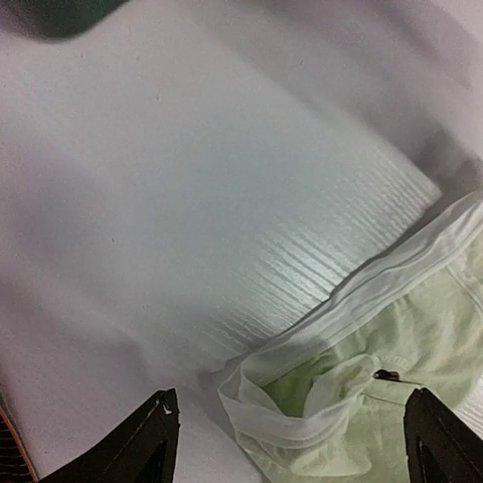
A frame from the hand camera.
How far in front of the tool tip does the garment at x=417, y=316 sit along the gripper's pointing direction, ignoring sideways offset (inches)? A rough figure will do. 3
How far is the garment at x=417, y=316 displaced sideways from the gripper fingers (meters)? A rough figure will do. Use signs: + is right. 0.06
